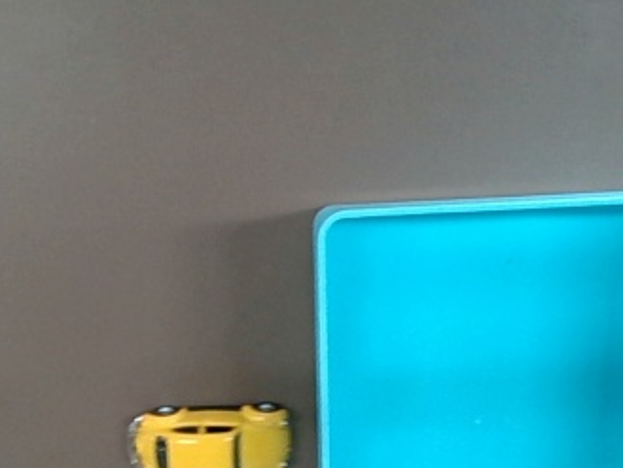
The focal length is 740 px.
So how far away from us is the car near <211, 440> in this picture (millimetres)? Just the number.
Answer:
458
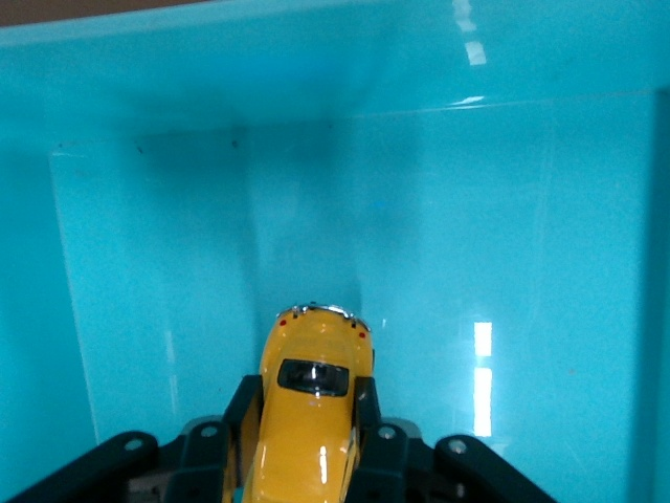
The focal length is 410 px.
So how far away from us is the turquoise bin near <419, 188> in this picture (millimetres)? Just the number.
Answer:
188
